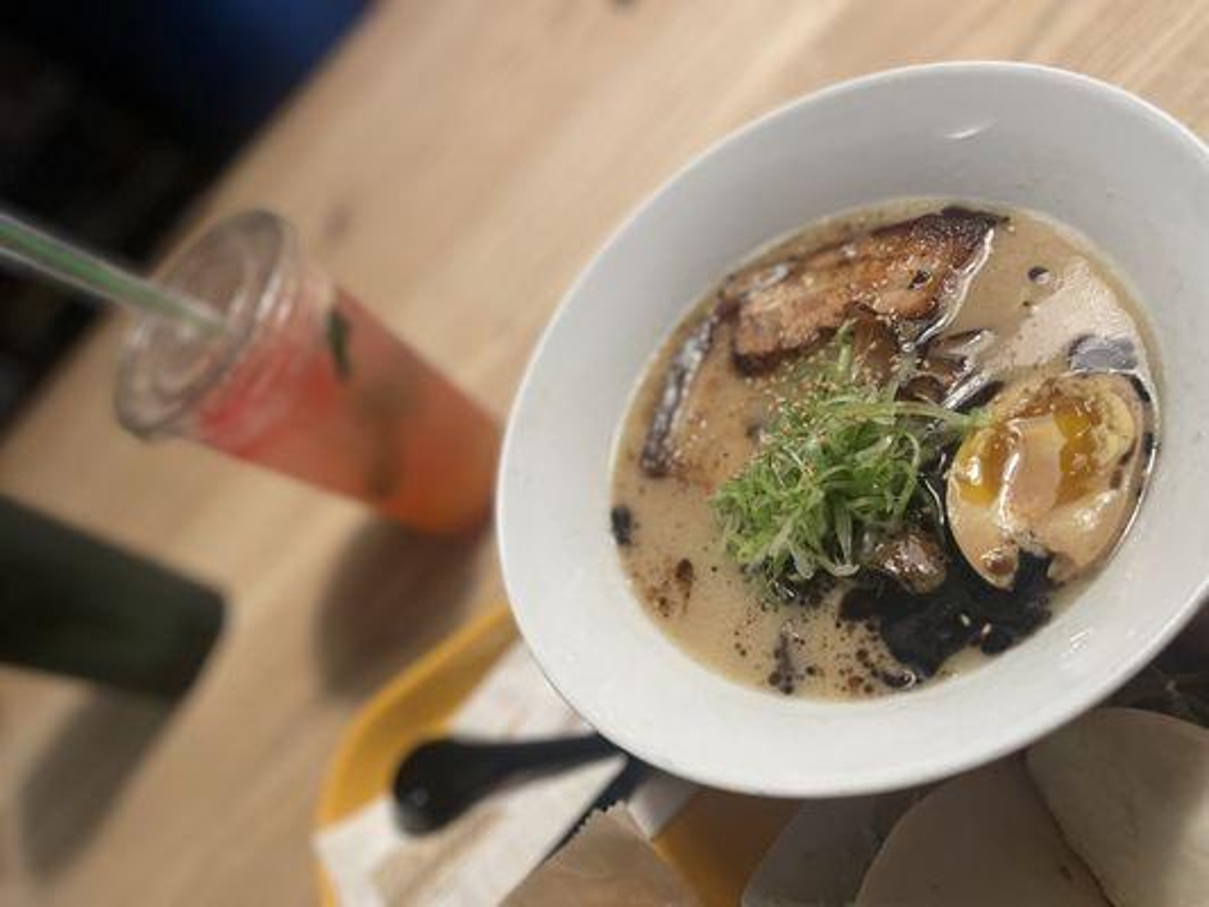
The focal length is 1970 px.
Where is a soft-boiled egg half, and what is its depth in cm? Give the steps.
Position in the image: (1049, 475)
Edge pixels: (974, 568), (1130, 379)
Apparent size = sqrt((1130 - 974)^2 + (568 - 379)^2) = 245 px
Real size: about 5.1 cm
Depth = focal length * real size / apparent size = 1970 * 5.1 / 245 = 41.0 cm
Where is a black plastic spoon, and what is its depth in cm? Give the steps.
Position in the image: (477, 774)
Edge pixels: (393, 794), (606, 740)
Apparent size = sqrt((606 - 393)^2 + (794 - 740)^2) = 220 px
Real size: about 5.8 cm
Depth = focal length * real size / apparent size = 1970 * 5.8 / 220 = 51.9 cm
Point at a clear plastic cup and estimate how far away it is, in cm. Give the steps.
Position in the image: (307, 384)
Edge pixels: (162, 280), (488, 493)
Apparent size = sqrt((488 - 162)^2 + (493 - 280)^2) = 389 px
Real size: about 11.5 cm
Depth = focal length * real size / apparent size = 1970 * 11.5 / 389 = 58.2 cm
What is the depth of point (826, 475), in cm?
42.7
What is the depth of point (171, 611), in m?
0.650
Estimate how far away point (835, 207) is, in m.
0.481
